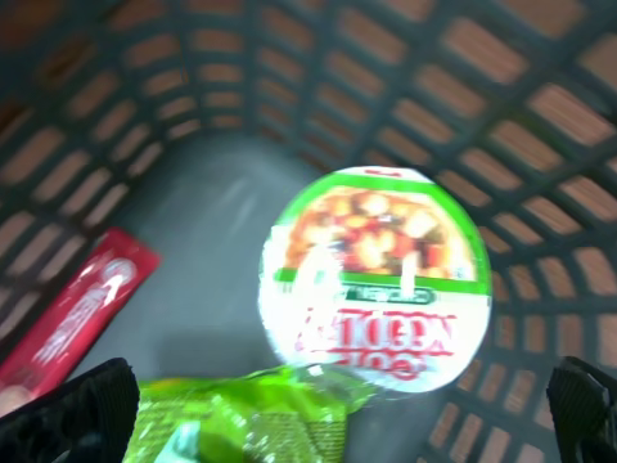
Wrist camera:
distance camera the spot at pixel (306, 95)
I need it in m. It's 0.201 m away.
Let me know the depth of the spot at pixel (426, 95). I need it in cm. The camera is 15.6 cm from the spot at pixel (426, 95).
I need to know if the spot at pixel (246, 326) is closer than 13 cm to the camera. no
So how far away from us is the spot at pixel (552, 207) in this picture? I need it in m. It's about 0.165 m away.
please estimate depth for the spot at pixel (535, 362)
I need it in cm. 20.1 cm.
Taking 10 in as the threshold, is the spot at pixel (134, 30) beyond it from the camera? no
